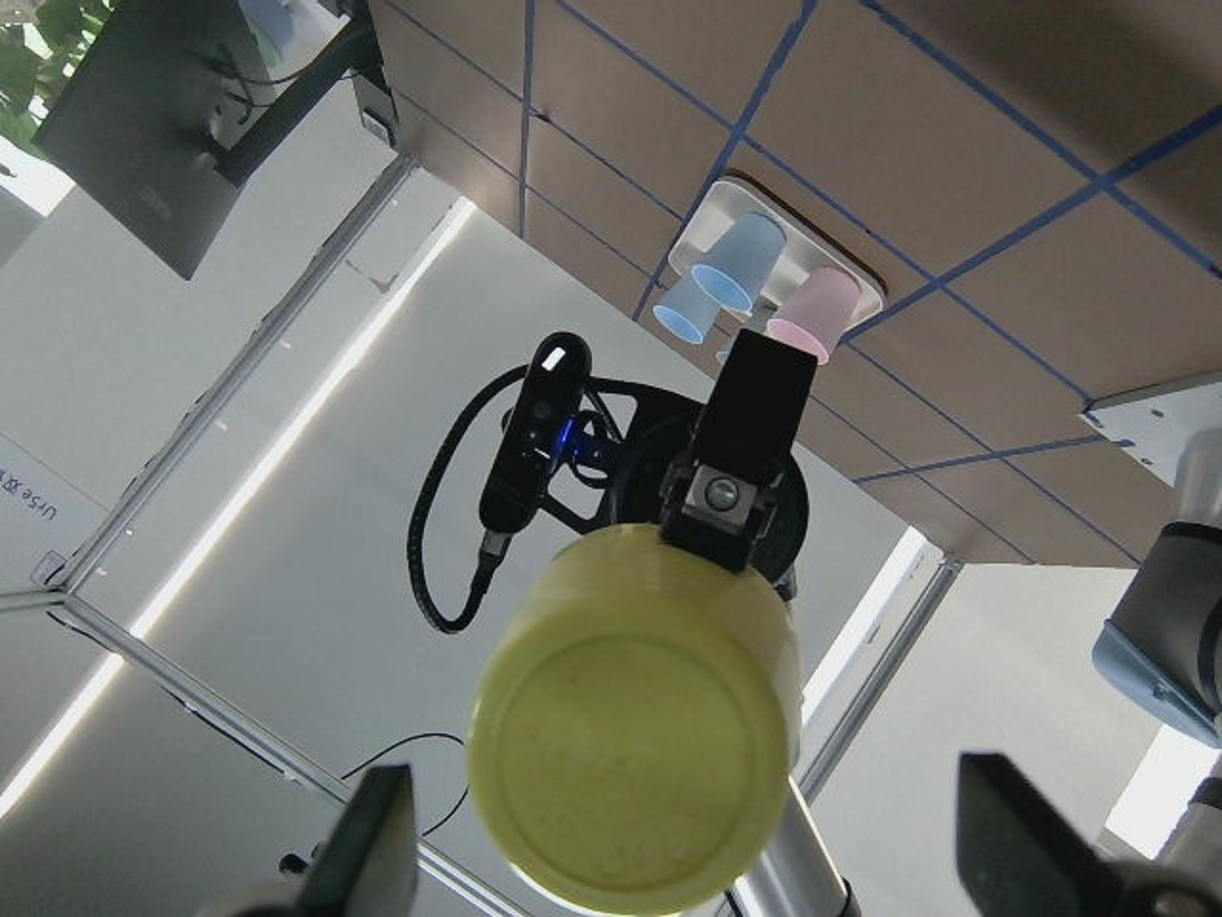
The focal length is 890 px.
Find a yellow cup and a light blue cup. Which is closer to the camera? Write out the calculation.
Yellow cup: pixel (634, 721), depth ≈ 17.8 cm
Light blue cup: pixel (736, 268), depth ≈ 91.8 cm
Depths: 17.8 < 91.8
Answer: yellow cup
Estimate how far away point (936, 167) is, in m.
0.705
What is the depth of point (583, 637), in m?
0.180
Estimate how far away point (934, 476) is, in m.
1.300
